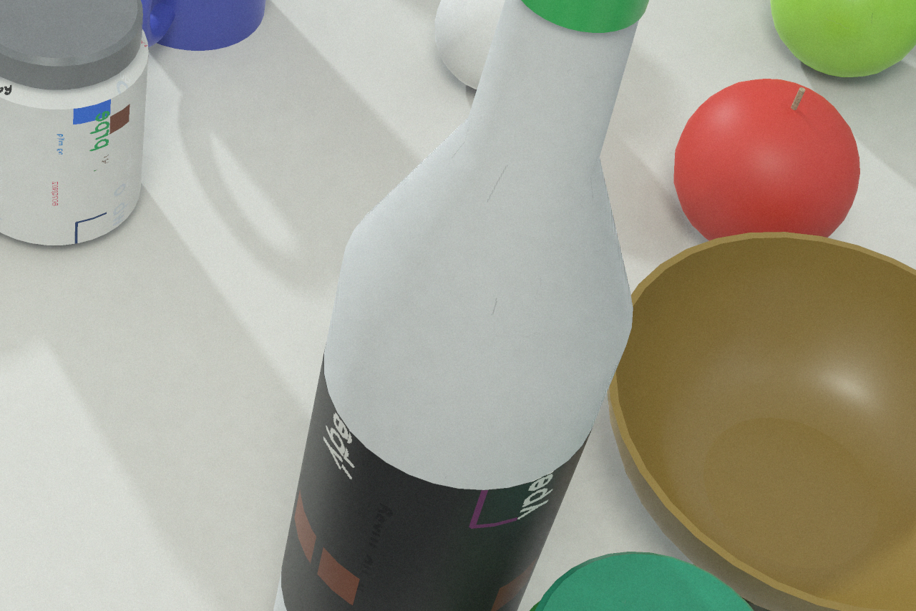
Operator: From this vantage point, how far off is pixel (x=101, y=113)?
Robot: 60.0 cm
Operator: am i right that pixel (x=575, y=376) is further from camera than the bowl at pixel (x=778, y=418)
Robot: no
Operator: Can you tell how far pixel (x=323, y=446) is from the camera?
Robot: 45.2 cm
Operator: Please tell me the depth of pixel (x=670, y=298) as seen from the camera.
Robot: 63.5 cm
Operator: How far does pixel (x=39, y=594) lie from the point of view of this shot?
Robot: 55.2 cm
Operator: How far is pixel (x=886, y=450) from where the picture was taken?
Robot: 65.2 cm
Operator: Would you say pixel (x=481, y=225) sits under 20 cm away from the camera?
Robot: no
